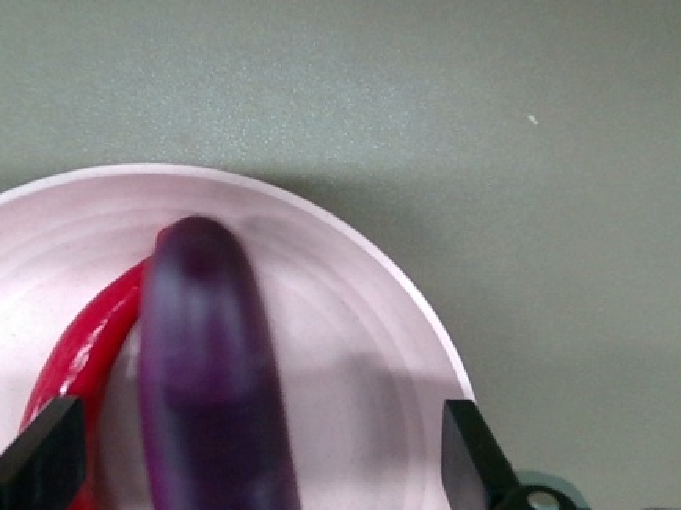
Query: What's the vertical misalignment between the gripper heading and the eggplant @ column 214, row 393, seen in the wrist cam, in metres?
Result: About 0.008 m up.
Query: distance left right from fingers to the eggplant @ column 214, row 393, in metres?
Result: Best guess: 0.013 m left.
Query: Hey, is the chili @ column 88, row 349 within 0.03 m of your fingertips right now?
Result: No
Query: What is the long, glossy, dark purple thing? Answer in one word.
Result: Eggplant
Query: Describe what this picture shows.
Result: A purple eggplant and a red chili pepper lie in a pale pink dish on a grey surface, with the black tips of a gripper at the bottom edge.
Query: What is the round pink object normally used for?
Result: It is normally used for holding or serving food.
